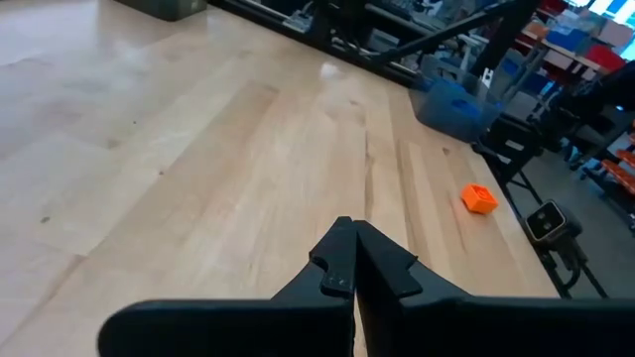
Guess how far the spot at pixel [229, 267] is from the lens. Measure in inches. 9.1 inches
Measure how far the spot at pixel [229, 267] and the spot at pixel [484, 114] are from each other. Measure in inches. 21.2 inches
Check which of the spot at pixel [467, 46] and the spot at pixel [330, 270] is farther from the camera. the spot at pixel [467, 46]
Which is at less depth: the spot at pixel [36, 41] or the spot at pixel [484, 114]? the spot at pixel [36, 41]
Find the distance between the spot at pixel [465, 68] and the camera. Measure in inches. 28.8 inches
